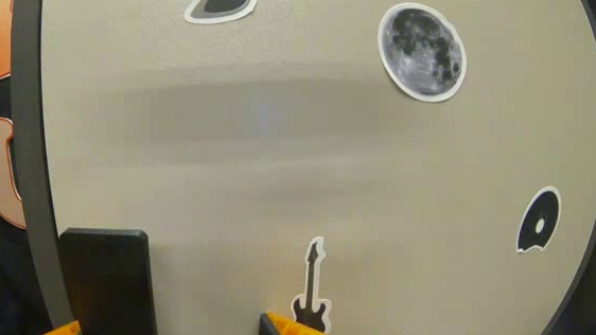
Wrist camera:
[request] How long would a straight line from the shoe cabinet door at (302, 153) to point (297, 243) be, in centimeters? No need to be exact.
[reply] About 4 cm.
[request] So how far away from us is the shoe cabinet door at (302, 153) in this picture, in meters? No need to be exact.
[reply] I'd say 0.13 m.
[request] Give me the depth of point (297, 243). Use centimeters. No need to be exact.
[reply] It's 13 cm away.
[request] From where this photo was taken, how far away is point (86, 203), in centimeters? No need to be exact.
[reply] Looks like 11 cm.
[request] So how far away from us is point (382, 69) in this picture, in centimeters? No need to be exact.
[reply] The camera is 13 cm from point (382, 69).
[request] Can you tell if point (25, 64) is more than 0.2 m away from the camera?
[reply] Nope
